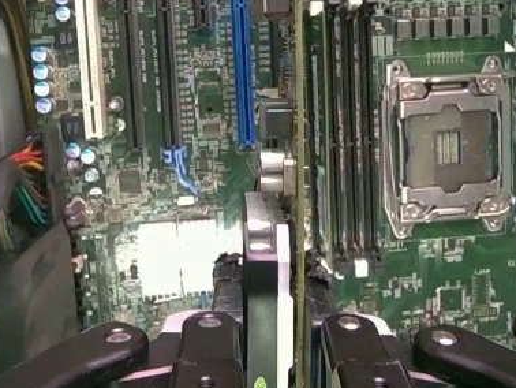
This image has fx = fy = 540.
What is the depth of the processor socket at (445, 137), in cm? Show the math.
Actual size ≈ 8.4 cm
Edge pixels: (443, 75), (448, 220)
Size in pixels = sqrt((448 - 443)^2 + (220 - 75)^2) = 145 px
Depth = focal length * actual size / size in pixels = 540 * 8.4 / 145 = 31.3 cm
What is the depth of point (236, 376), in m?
0.087
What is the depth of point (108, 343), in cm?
9.6
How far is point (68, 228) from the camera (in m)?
0.296
